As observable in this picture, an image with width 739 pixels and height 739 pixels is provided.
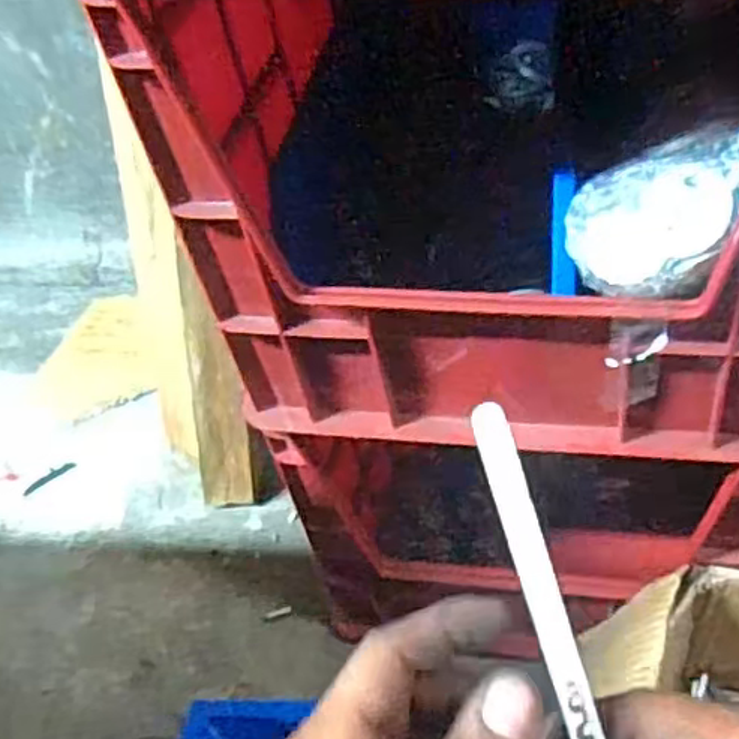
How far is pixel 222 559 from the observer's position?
0.98 m

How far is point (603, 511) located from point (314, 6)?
583 mm

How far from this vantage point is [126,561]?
0.99m

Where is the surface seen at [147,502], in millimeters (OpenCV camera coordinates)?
(-249, 152, 1034)

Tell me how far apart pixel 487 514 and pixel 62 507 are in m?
0.49

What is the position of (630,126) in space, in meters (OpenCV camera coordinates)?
(0.249, -0.232, 0.822)

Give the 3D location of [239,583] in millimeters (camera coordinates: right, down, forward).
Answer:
(-137, 229, 961)

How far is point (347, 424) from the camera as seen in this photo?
646mm

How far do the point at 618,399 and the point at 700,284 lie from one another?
12.3cm

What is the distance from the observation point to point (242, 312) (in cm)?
59.2

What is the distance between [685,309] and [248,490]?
0.62 m

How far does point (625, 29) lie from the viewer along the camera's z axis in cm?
79.0

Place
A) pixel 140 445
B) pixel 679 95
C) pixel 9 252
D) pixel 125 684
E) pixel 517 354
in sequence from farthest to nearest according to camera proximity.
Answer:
pixel 9 252, pixel 140 445, pixel 125 684, pixel 679 95, pixel 517 354

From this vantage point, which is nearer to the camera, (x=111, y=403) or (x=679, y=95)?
(x=679, y=95)

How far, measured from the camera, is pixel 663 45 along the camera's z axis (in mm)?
785

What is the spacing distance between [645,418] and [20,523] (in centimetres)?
75.8

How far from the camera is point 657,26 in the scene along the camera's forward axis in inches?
30.78

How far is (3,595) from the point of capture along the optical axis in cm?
96.3

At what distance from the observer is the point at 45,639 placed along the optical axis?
932 mm

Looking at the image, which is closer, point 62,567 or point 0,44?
point 62,567

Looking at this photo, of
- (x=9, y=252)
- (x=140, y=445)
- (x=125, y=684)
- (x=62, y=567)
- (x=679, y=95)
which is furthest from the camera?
(x=9, y=252)

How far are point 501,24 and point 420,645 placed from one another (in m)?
0.67

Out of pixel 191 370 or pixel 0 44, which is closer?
pixel 191 370
